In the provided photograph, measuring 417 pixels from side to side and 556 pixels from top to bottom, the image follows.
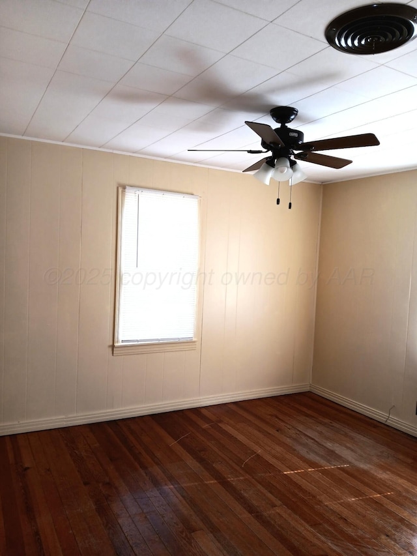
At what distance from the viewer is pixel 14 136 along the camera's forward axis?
150 inches

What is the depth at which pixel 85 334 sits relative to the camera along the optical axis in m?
4.24

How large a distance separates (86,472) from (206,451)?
1.02 metres

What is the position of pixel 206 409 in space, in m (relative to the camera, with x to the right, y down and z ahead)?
(-0.03, 1.46, 4.82)

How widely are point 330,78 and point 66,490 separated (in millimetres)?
3154

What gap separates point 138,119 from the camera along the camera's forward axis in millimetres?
3207

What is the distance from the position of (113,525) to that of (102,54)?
8.89 feet

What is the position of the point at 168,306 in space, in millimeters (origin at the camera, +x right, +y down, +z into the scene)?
(-427, 299, 4621)

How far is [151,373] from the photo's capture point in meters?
4.60

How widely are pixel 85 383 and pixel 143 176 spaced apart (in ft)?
7.05

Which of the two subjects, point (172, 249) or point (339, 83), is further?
point (172, 249)

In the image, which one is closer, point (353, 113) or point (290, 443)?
point (353, 113)

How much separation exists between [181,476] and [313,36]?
3.03 meters

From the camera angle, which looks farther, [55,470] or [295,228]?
[295,228]

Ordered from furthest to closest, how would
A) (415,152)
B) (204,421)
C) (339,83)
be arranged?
(204,421)
(415,152)
(339,83)

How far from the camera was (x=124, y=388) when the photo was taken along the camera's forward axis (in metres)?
4.46

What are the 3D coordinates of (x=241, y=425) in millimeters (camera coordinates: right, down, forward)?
(335, 1497, 4406)

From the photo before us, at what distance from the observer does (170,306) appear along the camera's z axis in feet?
15.2

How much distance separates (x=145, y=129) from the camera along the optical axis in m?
3.46

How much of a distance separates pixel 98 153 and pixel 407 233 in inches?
126

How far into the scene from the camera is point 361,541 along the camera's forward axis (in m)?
2.65

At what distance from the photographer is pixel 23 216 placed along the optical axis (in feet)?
12.8

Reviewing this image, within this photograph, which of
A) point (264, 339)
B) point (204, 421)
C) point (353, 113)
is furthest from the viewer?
point (264, 339)
